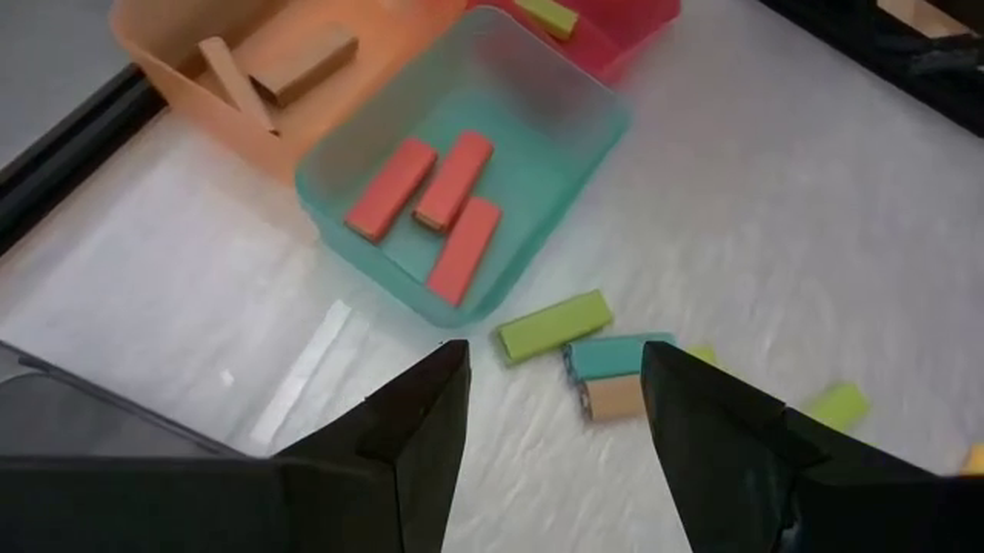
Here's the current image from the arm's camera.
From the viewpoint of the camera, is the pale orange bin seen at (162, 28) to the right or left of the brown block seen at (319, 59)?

Left

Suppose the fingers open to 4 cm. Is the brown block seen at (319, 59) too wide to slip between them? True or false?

False

